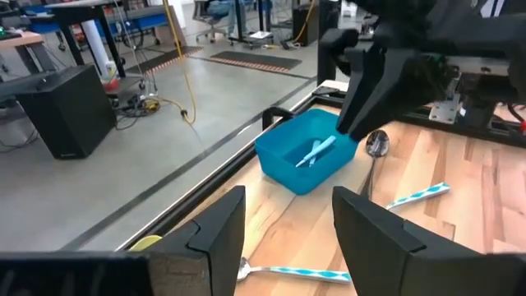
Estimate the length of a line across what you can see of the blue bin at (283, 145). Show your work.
Real size ≈ 13.9 cm
Edge pixels: (284, 122), (325, 179)
Size in pixels = √((325 - 284)² + (179 - 122)²) = 70 px
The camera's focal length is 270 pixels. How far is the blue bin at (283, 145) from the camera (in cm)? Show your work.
Depth = focal length × real size / size in pixels = 270 × 13.9 / 70 = 53.6 cm
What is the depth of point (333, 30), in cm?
28.4
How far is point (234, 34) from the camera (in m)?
4.62
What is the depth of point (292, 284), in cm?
32.9
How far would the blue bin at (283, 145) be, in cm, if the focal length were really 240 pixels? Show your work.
Depth = focal length × real size / size in pixels = 240 × 13.9 / 70 = 47.7 cm
